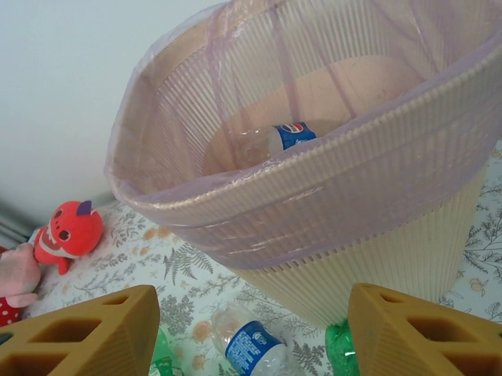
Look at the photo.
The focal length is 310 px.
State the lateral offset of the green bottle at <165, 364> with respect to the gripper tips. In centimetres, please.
10.7 cm left, approximately.
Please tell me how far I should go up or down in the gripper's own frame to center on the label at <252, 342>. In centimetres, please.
You'd move 23.2 cm down.
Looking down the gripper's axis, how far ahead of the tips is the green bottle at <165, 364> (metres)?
It's 0.172 m.
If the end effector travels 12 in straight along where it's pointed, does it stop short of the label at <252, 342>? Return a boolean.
False
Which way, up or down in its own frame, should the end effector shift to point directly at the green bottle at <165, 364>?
Shift down.
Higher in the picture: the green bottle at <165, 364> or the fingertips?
The fingertips are higher in the picture.
